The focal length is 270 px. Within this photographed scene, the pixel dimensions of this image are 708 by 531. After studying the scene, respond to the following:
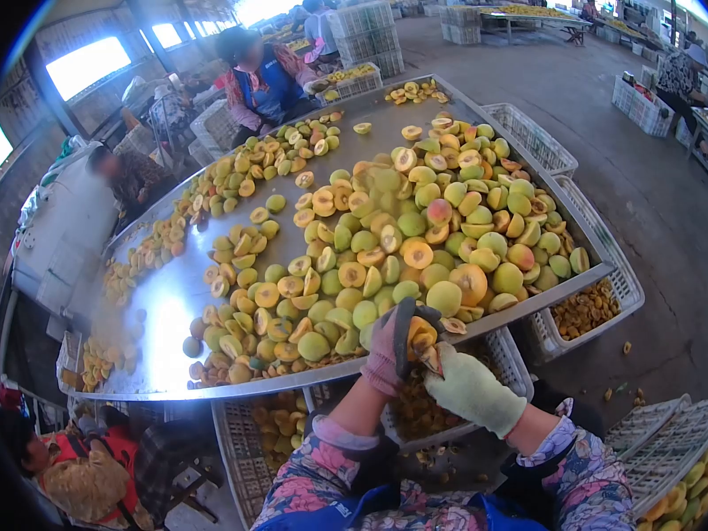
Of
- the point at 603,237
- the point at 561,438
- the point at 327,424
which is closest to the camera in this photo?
the point at 561,438

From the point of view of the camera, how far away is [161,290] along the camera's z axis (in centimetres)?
87.0

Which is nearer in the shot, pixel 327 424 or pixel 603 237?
pixel 327 424

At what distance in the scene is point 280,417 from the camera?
0.770m

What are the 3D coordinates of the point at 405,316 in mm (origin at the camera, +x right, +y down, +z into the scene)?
(67, 68, 351)

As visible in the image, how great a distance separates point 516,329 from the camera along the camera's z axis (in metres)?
0.735

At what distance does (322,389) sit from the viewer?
73.7 cm

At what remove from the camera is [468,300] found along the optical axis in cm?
44.2

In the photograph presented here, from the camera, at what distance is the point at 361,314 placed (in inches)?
18.88

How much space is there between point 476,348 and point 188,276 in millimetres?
1011

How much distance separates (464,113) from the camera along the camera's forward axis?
0.818 meters

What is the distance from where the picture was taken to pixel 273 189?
2.902ft

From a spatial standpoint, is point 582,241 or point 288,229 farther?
point 288,229

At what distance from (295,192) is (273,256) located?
231mm

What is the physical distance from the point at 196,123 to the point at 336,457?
2257 millimetres

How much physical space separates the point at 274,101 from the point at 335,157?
64.8 cm

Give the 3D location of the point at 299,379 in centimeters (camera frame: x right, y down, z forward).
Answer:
(-10.4, 21.0, 46.3)

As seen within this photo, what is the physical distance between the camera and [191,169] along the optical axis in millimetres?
2449

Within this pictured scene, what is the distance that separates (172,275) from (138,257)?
286mm

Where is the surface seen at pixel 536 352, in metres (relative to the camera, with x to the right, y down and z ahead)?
(0.566, 0.277, 0.679)

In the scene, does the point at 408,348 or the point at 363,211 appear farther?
the point at 363,211

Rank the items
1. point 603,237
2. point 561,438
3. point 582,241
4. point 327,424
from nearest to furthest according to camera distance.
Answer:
point 561,438, point 327,424, point 582,241, point 603,237

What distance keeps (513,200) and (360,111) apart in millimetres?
769
